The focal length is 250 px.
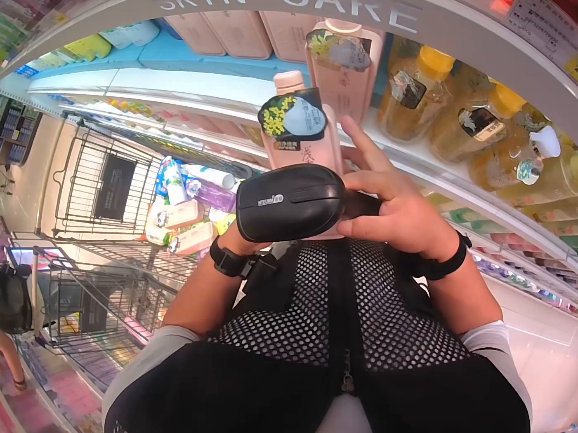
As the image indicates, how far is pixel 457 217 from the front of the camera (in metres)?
0.567

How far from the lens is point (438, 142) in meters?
0.320

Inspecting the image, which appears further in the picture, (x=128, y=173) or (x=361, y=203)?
(x=128, y=173)

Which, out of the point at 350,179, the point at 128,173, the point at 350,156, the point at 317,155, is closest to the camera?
the point at 350,179

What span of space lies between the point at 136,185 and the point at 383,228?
104.0 cm

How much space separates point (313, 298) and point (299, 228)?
10.1 cm

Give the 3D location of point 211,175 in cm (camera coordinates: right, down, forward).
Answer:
(-27.5, -14.7, 86.3)

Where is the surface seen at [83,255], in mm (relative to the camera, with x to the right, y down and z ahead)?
(-1748, 324, 1611)

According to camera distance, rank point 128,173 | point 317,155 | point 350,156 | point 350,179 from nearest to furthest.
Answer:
point 350,179
point 317,155
point 350,156
point 128,173

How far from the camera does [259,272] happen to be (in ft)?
1.156

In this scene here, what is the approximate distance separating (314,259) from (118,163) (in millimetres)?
907

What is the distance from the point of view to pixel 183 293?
35.0cm

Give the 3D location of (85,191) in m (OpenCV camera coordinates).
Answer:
(-0.790, -0.103, 0.744)

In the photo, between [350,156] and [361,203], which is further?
[350,156]

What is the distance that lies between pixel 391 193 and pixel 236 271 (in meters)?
0.239

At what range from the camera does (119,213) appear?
87.8 centimetres

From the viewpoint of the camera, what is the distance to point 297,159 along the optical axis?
27.0 cm

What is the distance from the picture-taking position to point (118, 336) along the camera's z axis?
3.230 ft

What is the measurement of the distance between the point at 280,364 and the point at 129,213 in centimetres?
102.6

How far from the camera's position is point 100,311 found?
2.769 feet

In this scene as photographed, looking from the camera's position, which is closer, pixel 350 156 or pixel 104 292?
pixel 350 156

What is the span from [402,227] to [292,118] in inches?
5.97

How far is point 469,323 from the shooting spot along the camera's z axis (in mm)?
245
